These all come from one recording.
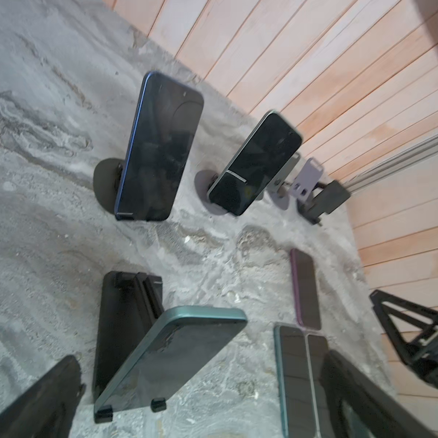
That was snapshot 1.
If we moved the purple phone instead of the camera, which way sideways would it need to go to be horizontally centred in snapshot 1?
left
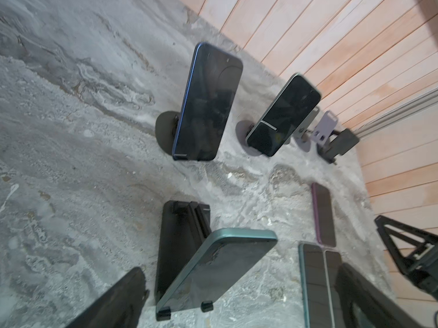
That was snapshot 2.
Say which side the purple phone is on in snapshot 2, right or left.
right
